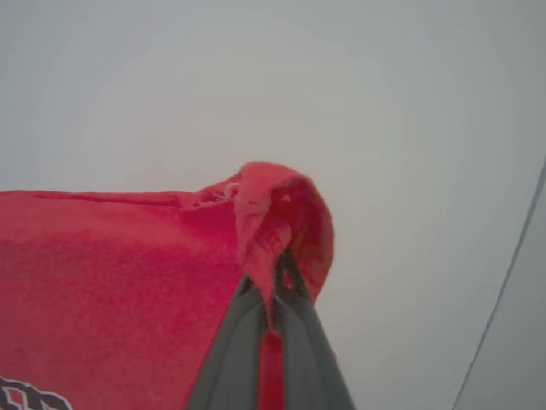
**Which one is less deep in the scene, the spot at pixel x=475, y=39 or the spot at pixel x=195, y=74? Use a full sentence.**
Of the spot at pixel x=475, y=39 and the spot at pixel x=195, y=74, nearest the camera position is the spot at pixel x=475, y=39.

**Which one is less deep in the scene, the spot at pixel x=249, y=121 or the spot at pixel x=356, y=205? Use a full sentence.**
Of the spot at pixel x=249, y=121 and the spot at pixel x=356, y=205, nearest the camera position is the spot at pixel x=356, y=205.

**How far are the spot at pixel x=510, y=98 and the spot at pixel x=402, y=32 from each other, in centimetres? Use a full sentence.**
The real-world distance between the spot at pixel x=510, y=98 and the spot at pixel x=402, y=32 is approximately 13.3 centimetres.

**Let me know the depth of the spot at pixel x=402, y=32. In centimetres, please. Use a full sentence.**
The estimated depth of the spot at pixel x=402, y=32 from the camera is 31.2 centimetres.

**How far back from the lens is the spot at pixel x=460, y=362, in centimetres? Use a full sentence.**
The spot at pixel x=460, y=362 sits 30.2 centimetres from the camera.

